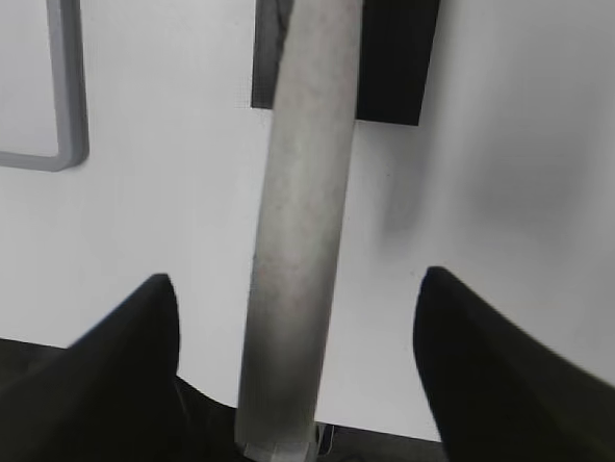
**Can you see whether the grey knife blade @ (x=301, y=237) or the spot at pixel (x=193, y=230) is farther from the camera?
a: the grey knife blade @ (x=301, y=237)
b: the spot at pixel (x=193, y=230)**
b

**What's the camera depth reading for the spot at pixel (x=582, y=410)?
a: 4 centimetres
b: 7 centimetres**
b

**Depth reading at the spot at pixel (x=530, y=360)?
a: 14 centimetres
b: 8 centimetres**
b

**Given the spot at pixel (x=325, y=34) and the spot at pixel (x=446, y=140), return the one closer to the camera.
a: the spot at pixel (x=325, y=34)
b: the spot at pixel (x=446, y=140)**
a

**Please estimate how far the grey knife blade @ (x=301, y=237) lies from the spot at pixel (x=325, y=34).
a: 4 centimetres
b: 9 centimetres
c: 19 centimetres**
a

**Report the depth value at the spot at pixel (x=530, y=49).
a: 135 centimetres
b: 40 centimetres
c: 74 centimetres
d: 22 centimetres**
d

